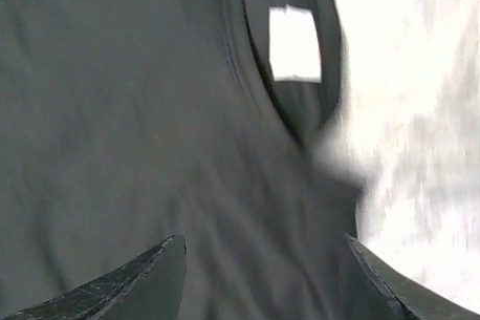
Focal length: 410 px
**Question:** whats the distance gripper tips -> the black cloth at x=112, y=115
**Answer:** 15.0 centimeters.

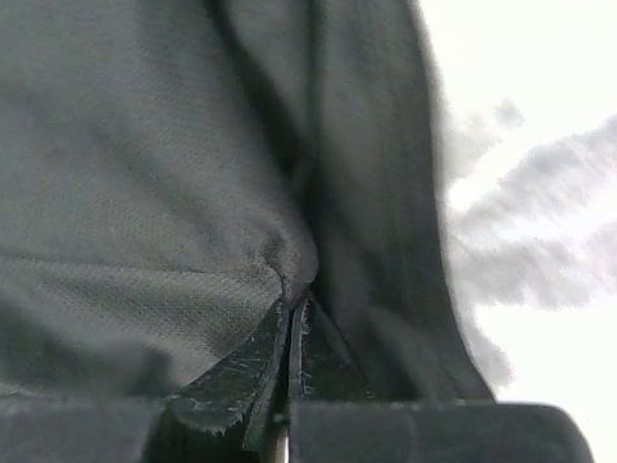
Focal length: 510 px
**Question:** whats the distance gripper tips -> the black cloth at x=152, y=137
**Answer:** 6.3 centimeters.

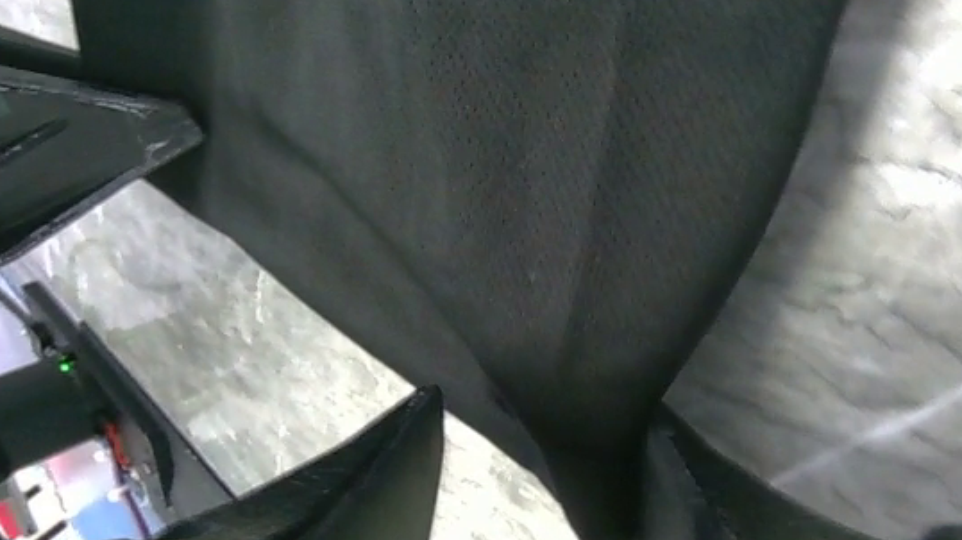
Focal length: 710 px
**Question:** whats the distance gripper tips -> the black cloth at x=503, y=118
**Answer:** 5.9 centimeters.

